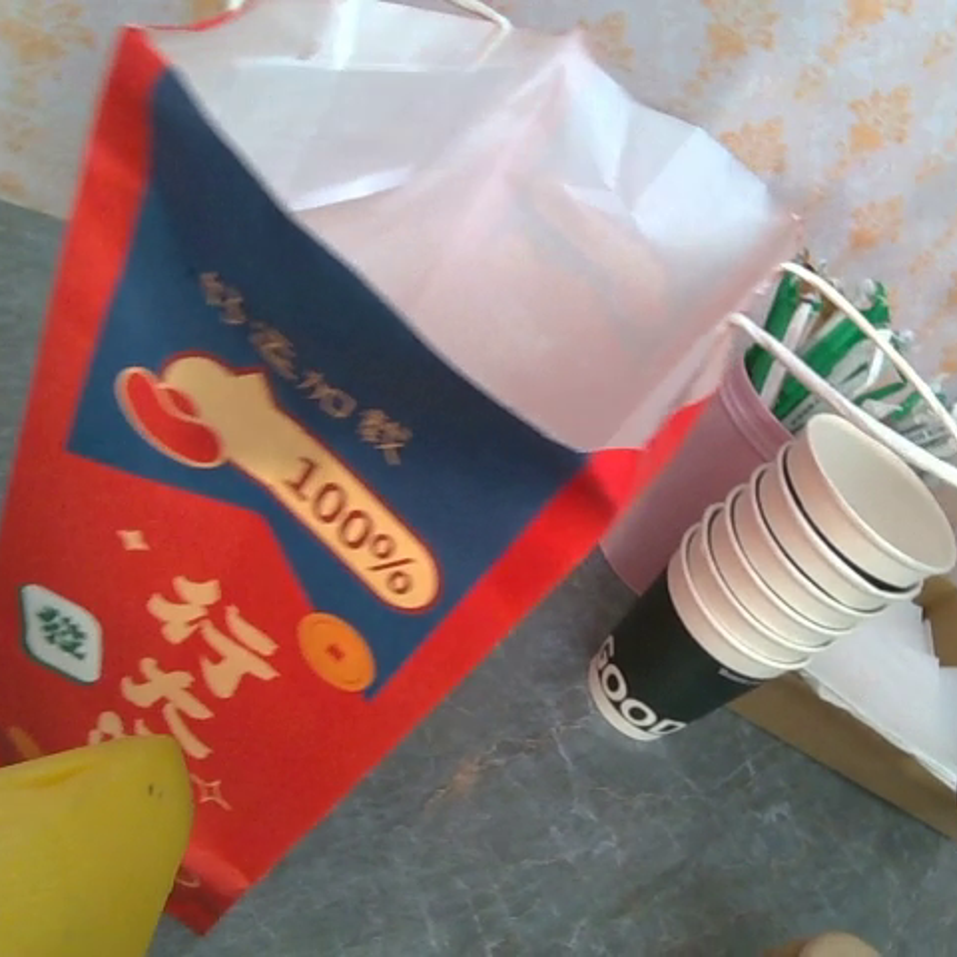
Suppose two copies of the cup slid sideways at the same speed in opposite directions. Which way, left or right, is the one that exits the photo last going?
1) left 2) right
-> 1
If only the right half of the picture were kept, would the cup be cropped out?
1) yes 2) no
-> 2
